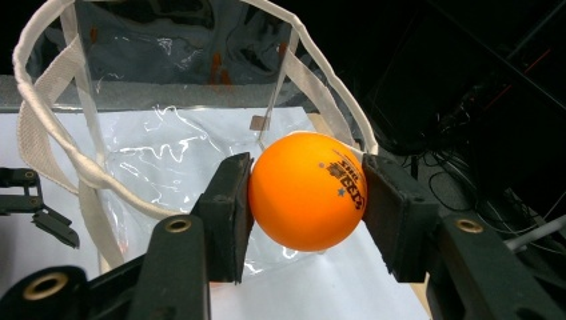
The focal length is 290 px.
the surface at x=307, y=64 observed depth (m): 0.311
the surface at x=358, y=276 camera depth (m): 0.371
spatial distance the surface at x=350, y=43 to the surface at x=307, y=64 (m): 1.147
